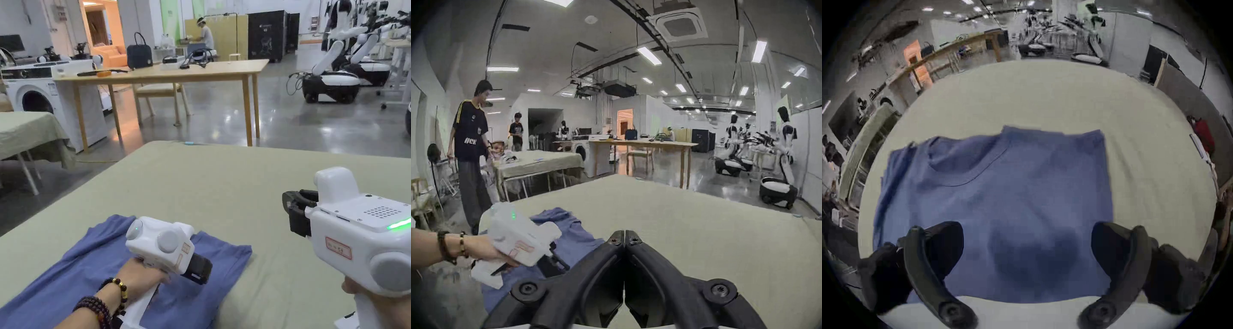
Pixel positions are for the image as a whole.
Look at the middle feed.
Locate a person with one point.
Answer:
[470,150]

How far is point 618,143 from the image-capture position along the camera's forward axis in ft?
6.955

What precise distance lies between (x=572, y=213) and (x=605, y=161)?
2.342m

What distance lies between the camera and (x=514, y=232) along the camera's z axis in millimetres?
184

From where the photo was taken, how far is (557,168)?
68.82 inches

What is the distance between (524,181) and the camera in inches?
57.16

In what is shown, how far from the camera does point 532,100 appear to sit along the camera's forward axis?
5.717m

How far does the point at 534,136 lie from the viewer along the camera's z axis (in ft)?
19.636

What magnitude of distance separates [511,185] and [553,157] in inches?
26.35

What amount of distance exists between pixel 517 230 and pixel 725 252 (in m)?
0.591

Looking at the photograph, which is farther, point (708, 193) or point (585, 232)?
point (708, 193)

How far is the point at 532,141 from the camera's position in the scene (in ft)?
19.604

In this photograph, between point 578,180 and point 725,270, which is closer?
point 725,270

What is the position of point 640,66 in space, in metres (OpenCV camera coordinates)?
(1.329, -5.744, 6.893)

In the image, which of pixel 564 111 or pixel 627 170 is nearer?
pixel 627 170

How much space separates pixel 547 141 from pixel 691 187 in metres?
6.206

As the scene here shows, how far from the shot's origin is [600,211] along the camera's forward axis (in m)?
0.660

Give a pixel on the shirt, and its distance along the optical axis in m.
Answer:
(575,240), 0.449 m

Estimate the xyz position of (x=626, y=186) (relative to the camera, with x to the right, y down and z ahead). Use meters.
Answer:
(0.068, 0.162, 1.003)
